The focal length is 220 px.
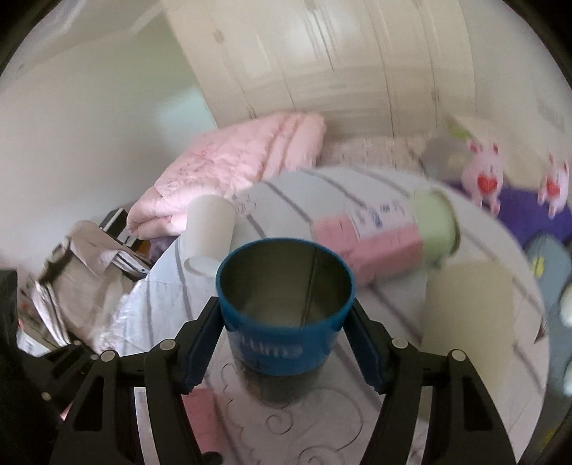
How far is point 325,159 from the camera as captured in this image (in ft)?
3.944

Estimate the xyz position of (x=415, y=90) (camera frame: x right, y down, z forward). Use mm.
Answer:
(1006, -1167, 1125)

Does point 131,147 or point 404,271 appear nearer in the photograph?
point 404,271

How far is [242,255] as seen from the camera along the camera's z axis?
0.117 m

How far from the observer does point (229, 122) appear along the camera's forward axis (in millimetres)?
1824

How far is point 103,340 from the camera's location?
1.872 feet

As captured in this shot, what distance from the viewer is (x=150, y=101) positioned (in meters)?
1.862

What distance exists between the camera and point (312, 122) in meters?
1.172

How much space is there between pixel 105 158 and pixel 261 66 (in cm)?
181.1

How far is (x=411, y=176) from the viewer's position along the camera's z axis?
10.83 inches

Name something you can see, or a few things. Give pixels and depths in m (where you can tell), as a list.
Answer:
- cream cup (467, 315)
- blue cup (284, 315): 0.136 m

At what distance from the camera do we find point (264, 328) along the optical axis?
8.1 cm

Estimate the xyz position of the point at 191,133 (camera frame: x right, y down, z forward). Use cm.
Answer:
(-121.6, -151.5, 253.0)

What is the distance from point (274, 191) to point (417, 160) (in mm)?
1015

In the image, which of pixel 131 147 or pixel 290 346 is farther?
pixel 131 147

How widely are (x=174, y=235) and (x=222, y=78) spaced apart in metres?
1.494

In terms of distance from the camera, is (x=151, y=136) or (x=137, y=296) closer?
(x=137, y=296)
